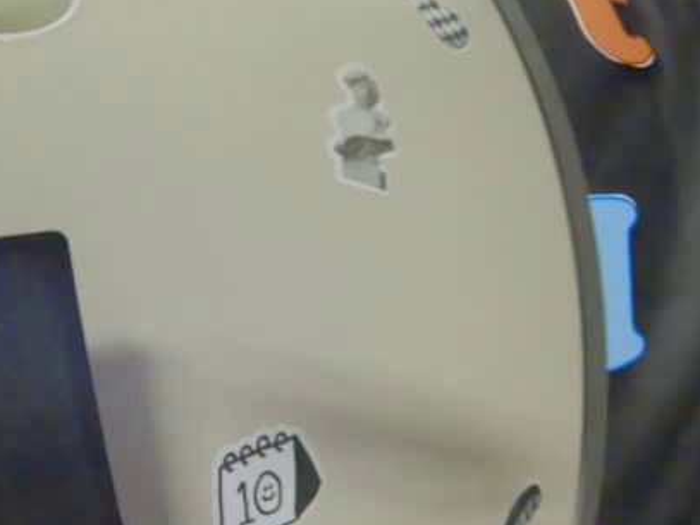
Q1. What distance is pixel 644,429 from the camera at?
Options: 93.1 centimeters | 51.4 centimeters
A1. 93.1 centimeters

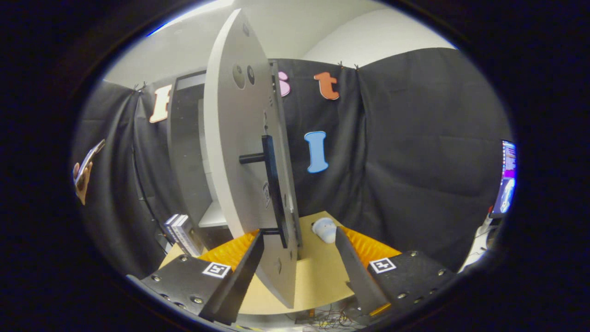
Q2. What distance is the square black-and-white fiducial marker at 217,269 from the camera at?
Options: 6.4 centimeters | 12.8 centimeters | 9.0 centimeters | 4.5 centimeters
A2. 6.4 centimeters

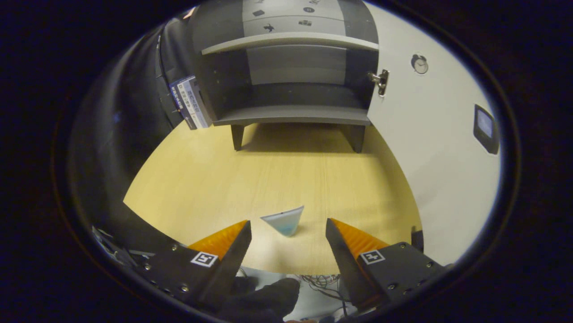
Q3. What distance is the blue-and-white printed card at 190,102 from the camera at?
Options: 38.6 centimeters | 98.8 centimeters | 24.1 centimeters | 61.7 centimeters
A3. 38.6 centimeters

